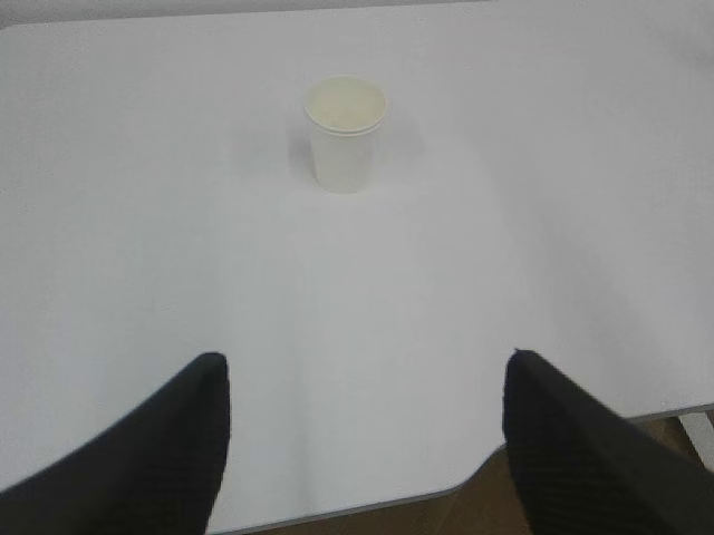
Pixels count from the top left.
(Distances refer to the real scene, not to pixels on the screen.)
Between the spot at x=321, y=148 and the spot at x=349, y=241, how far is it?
It's about 0.084 m.
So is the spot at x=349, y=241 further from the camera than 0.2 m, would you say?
yes
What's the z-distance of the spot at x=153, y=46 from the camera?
Looks like 0.642 m.
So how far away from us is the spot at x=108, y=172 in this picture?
It's roughly 0.520 m from the lens.
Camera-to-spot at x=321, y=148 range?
About 0.475 m from the camera.
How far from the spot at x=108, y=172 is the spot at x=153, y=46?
They're about 0.204 m apart.
